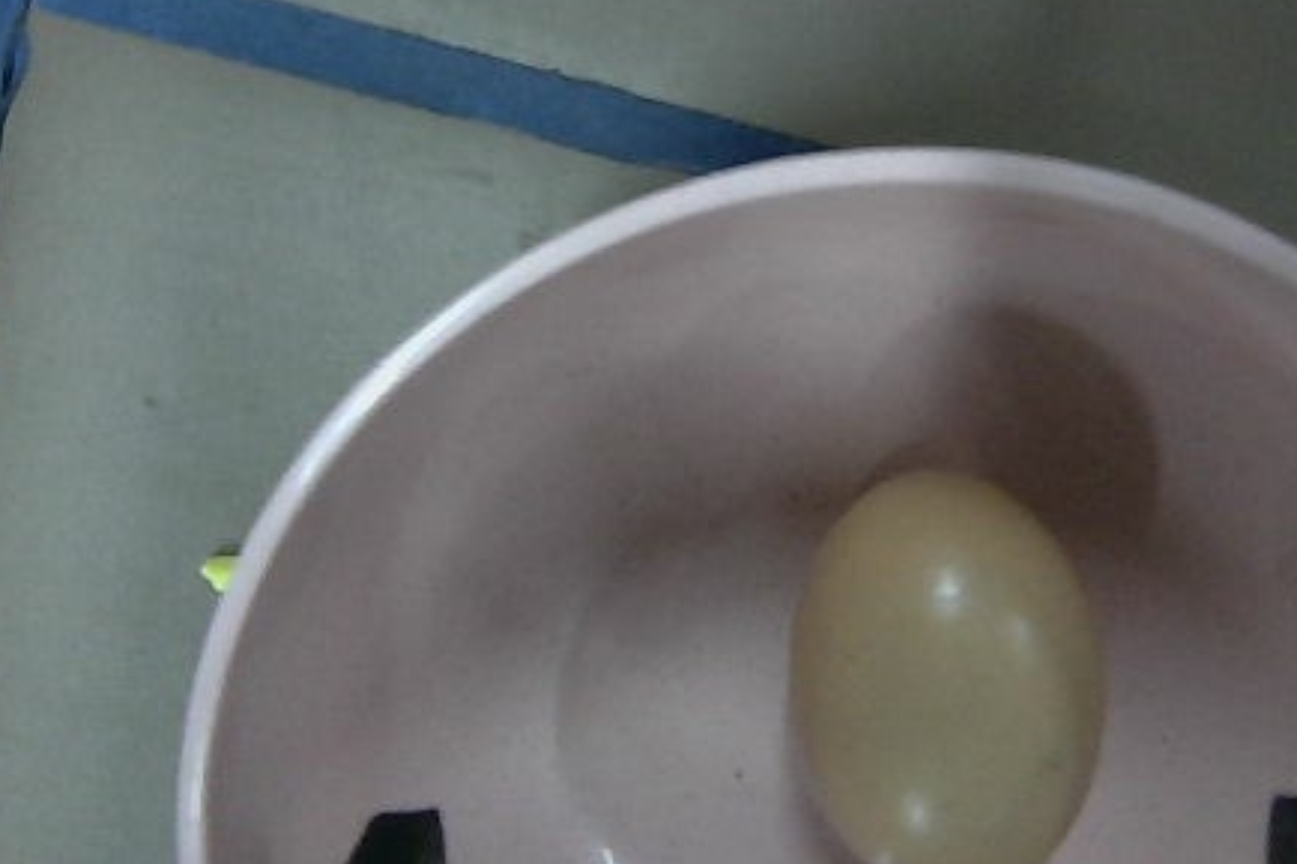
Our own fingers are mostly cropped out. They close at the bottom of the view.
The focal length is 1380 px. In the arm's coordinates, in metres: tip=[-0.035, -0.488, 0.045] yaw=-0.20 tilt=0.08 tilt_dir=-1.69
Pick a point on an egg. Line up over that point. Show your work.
Egg: pixel (948, 671)
Where the gripper would land: (832, 745)
Offset right in the image ≈ 0.015 m
Offset up in the image ≈ 0.011 m
Image right, in the arm's axes = (cos(yaw), sin(yaw)) = (cos(-0.20), sin(-0.20)) = (0.980, -0.199)
Image up, in the arm's axes = (-sin(yaw), cos(yaw)) = (0.199, 0.980)
Move = offset right * image right + offset up * image up = 0.015 * (0.980, -0.199) + 0.011 * (0.199, 0.980) = (0.017, 0.008) m
New position = tip + move = (-0.035, -0.488) + (0.017, 0.008) = (-0.018, -0.480) m
Distance to move = sqrt(0.017^2 + 0.008^2) = 0.019 m
Already lined up (within 0.02 m)? 0.019 < 0.02, so yes
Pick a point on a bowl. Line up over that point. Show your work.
Bowl: pixel (509, 605)
Where the gripper would land: (832, 745)
Offset right in the image ≈ -0.045 m
Offset up in the image ≈ 0.013 m
Image right, in the arm's axes = (cos(yaw), sin(yaw)) = (cos(-0.20), sin(-0.20)) = (0.980, -0.199)
Image up, in the arm's axes = (-sin(yaw), cos(yaw)) = (0.199, 0.980)
Move = offset right * image right + offset up * image up = -0.045 * (0.980, -0.199) + 0.013 * (0.199, 0.980) = (-0.042, 0.022) m
New position = tip + move = (-0.035, -0.488) + (-0.042, 0.022) = (-0.077, -0.466) m
Distance to move = sqrt((-0.042)^2 + 0.022^2) = 0.047 m
Already lined up (within 0.02 m)? 0.047 >= 0.02, so no
